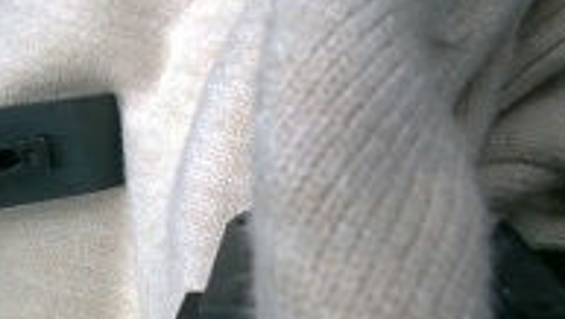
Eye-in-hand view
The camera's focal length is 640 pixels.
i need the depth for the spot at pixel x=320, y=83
0.069 m.
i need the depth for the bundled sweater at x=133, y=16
0.171 m.
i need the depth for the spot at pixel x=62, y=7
0.173 m.
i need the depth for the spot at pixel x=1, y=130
0.159 m.
